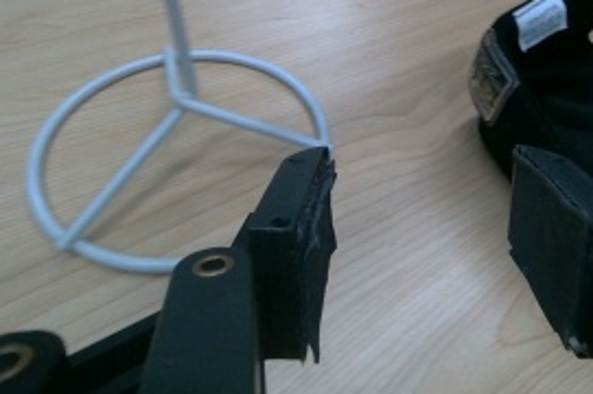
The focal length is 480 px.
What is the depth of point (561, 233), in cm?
7.9
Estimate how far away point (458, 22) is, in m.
0.318
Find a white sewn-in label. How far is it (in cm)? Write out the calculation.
Position in the image: (541, 18)
Edges: (529, 3), (547, 36)
Size in the image = √((547 - 529)² + (36 - 3)²) = 38 px
True size ≈ 1.8 cm
Depth = focal length × true size / size in the image = 480 × 1.8 / 38 = 22.7 cm
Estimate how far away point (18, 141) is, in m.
0.221
